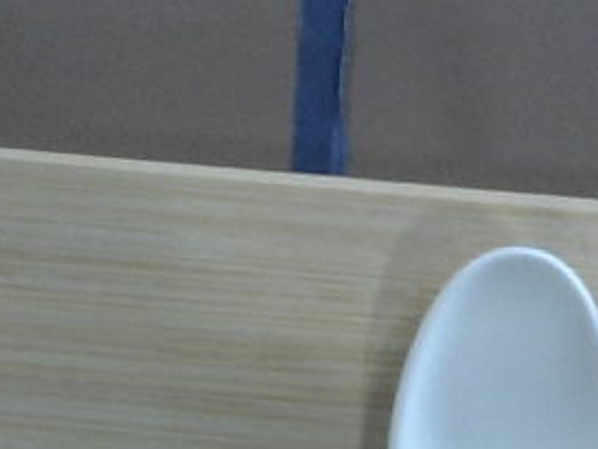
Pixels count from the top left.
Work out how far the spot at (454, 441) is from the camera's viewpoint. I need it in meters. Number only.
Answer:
0.150
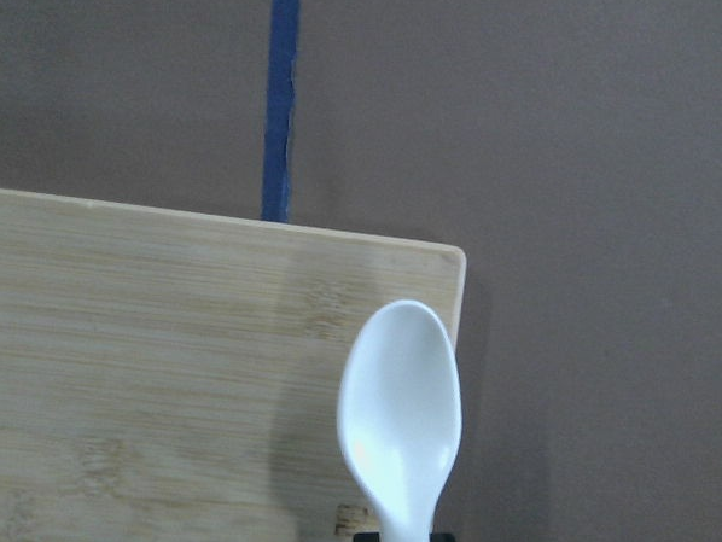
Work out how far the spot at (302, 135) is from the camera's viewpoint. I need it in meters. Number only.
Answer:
0.188
